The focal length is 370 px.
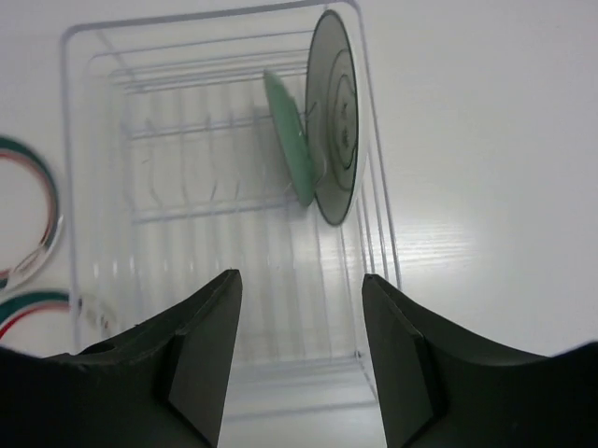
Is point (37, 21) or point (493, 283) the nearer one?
point (493, 283)

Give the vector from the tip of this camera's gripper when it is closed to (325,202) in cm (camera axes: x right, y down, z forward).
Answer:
(2.3, -4.8, 22.3)

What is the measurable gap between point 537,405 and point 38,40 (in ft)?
2.133

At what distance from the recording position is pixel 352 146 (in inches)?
11.34

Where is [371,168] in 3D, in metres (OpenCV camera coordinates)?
(0.083, -0.077, 0.468)

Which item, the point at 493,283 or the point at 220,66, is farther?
the point at 220,66

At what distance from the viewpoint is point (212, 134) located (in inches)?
18.66

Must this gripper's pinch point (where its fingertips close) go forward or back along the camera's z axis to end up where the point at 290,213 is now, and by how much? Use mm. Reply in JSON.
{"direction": "forward", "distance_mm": 313}

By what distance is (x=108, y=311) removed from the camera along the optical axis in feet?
1.465

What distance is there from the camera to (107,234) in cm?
45.8

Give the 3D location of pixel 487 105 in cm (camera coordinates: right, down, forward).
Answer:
(23.8, -16.1, 47.9)

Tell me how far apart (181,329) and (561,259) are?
508mm

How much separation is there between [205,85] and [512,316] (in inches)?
19.24

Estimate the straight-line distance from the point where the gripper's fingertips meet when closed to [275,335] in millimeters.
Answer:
316

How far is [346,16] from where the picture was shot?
1.620 feet

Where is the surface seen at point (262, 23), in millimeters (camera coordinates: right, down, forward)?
(-59, -277, 493)

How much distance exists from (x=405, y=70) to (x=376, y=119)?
8.2cm

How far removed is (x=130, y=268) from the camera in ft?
1.486

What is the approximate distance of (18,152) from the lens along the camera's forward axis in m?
0.464

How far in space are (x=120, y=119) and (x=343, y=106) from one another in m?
0.325

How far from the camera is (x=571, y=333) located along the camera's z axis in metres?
0.445

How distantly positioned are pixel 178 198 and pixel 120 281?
0.125 meters

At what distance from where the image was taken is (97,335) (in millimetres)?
442

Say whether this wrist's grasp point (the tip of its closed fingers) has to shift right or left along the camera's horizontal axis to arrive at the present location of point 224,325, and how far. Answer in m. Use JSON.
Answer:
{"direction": "left", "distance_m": 0.024}
